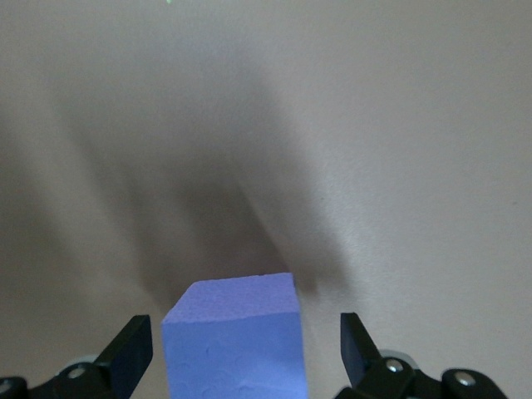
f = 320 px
* **depth reading for the purple block:** 13.0 cm.
